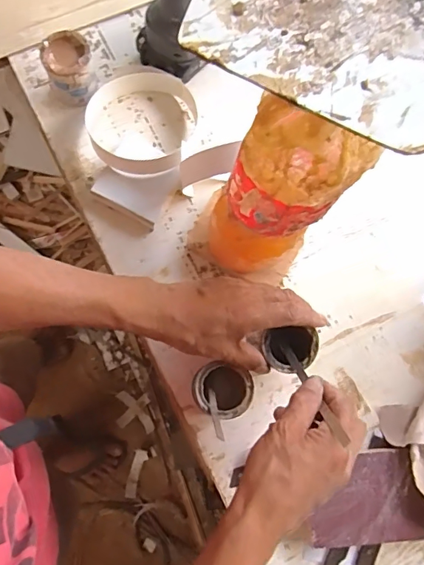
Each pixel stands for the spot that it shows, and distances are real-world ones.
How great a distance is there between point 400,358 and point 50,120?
47.1 centimetres

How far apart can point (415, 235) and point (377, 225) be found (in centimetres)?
4.4

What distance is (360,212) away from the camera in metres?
0.53

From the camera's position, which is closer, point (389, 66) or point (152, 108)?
point (389, 66)

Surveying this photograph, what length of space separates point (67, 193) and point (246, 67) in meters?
1.22

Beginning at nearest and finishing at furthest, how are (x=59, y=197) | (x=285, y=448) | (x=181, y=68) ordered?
(x=285, y=448) → (x=181, y=68) → (x=59, y=197)

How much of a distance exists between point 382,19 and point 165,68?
38.3 cm

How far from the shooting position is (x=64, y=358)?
4.068 feet

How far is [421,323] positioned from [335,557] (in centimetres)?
25.2

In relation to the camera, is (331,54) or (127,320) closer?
(331,54)

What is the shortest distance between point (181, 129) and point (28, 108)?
0.91 metres

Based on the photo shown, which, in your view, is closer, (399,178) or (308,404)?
(308,404)

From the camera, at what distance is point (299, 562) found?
1.463 ft

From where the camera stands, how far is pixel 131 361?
4.016 ft

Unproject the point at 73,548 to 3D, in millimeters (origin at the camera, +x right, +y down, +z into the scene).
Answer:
(-351, 670, 1134)

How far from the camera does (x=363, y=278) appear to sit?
52.0cm

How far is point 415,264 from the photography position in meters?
0.53

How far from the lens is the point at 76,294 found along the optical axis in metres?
0.34

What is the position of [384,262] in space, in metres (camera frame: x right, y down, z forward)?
(0.191, -0.022, 0.524)

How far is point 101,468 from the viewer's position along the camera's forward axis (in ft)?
3.81

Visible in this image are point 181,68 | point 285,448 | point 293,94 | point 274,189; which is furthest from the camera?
point 181,68

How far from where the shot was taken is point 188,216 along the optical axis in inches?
20.25

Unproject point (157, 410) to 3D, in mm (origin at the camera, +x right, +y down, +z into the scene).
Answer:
(-148, 335, 1194)
